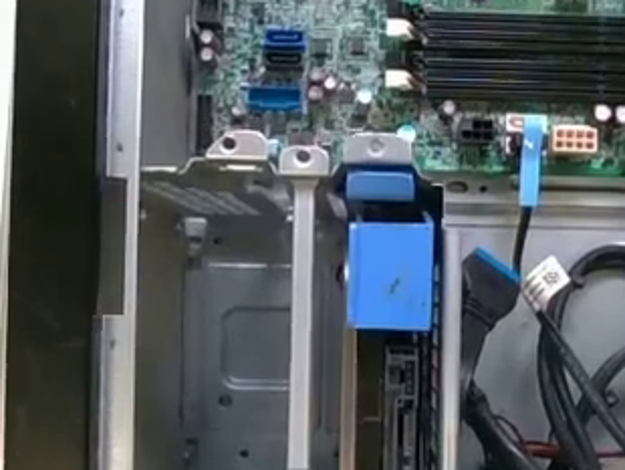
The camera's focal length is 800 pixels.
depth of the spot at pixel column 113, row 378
0.189 m
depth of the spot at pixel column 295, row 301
0.201 m
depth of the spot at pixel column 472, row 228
0.347 m
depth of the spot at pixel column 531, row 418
0.341 m
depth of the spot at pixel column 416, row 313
0.195 m
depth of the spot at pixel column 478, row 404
0.249 m
